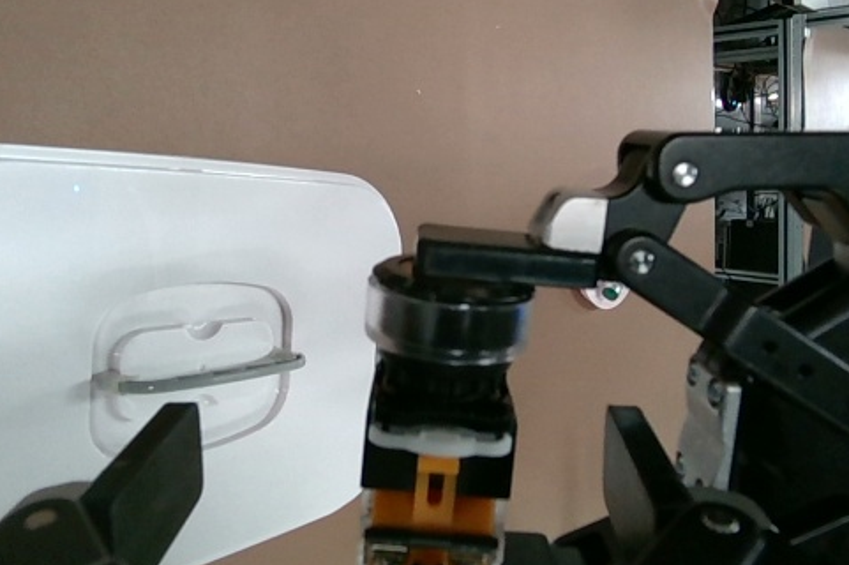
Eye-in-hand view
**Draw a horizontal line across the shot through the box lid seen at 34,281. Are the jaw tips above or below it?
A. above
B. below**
B.

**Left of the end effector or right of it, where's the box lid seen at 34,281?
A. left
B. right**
A.

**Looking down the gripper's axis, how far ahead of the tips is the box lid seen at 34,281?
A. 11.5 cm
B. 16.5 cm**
B.

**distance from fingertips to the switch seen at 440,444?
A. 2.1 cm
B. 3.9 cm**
A.

